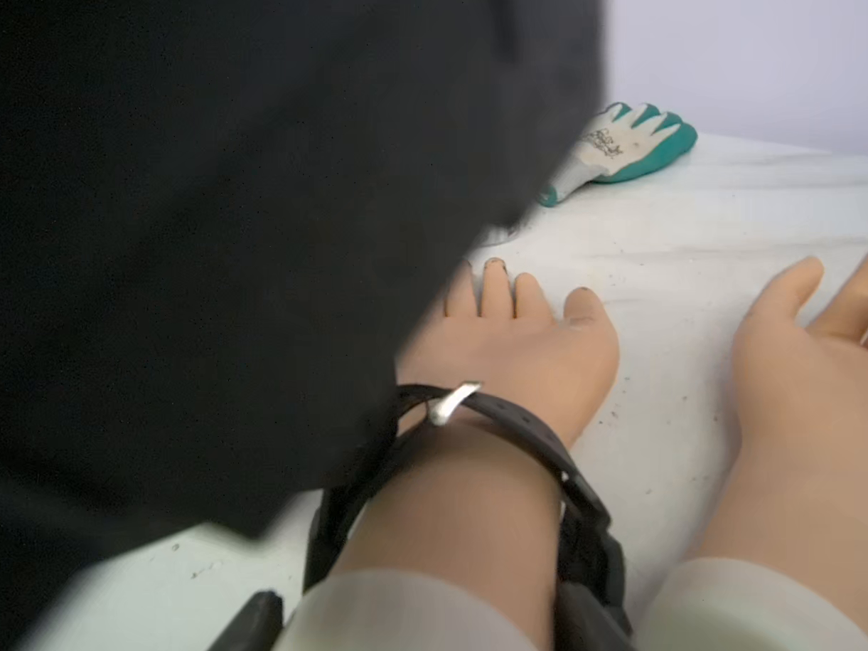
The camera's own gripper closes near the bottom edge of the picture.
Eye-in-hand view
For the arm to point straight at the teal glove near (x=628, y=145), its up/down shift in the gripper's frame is 4.3 cm up.
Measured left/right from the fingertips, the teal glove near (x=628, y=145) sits 18.7 cm right.
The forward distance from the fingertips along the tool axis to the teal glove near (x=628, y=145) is 39.2 cm.
